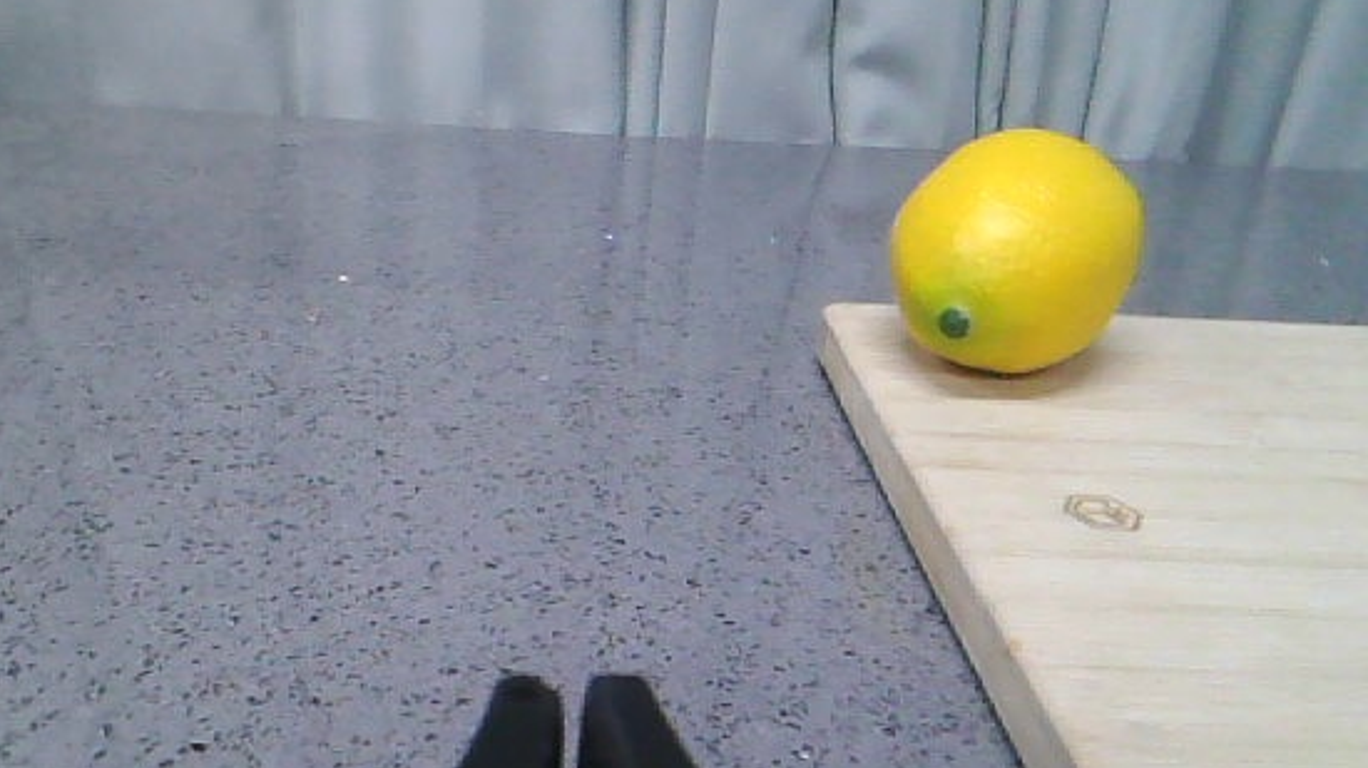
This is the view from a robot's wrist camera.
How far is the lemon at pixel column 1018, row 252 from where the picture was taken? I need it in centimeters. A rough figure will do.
33 centimeters
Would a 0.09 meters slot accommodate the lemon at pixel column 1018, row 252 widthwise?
yep
